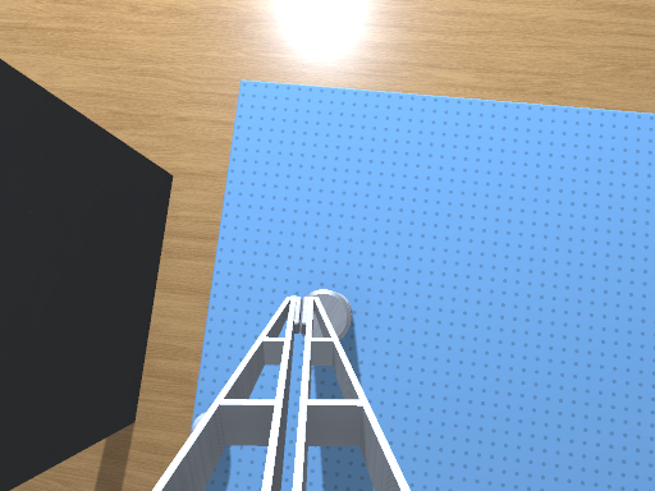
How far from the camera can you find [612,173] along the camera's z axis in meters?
0.574

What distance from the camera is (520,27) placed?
4.191 feet

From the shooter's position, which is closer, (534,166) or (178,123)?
(534,166)

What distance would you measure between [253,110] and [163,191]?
0.711 meters

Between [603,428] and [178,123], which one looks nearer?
[603,428]

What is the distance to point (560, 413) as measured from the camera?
545 mm

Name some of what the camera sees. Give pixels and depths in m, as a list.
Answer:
- can (334, 312): 0.443 m

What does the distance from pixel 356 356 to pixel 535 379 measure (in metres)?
0.212

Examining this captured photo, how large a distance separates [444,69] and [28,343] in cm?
115.4

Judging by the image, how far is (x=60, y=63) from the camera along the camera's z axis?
1.352 metres

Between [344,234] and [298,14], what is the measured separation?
0.981 m

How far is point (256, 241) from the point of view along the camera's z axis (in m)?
0.592

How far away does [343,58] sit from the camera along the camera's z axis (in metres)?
1.299

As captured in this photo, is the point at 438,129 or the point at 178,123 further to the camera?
the point at 178,123

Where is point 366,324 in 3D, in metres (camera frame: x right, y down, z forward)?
(0.048, 0.096, 0.572)

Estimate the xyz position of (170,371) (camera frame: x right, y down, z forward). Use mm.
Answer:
(-412, 331, 1229)

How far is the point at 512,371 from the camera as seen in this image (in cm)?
55.4

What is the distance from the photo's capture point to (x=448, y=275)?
57.2 centimetres
